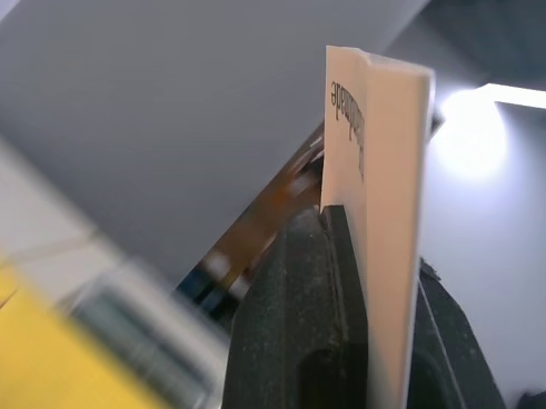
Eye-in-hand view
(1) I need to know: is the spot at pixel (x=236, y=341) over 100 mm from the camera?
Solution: No
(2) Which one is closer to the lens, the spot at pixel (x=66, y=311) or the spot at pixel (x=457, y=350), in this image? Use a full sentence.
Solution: Of the two, the spot at pixel (x=66, y=311) and the spot at pixel (x=457, y=350), the one nearest the camera is the spot at pixel (x=457, y=350).
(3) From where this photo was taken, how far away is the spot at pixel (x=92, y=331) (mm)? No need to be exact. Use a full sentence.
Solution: The distance between the lens and the spot at pixel (x=92, y=331) is 532 mm.
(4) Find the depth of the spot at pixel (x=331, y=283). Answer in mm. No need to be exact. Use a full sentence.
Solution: The scene depth at the spot at pixel (x=331, y=283) is 65 mm.
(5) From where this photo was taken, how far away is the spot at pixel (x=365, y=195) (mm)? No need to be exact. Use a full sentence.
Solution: In this image, the depth of the spot at pixel (x=365, y=195) is roughly 62 mm.
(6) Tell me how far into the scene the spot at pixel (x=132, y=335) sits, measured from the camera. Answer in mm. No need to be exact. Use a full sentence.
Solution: The spot at pixel (x=132, y=335) appears at a camera distance of 528 mm.
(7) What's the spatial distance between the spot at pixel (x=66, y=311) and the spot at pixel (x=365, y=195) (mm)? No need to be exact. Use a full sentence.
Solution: A straight line from the spot at pixel (x=66, y=311) to the spot at pixel (x=365, y=195) would be 574 mm long.
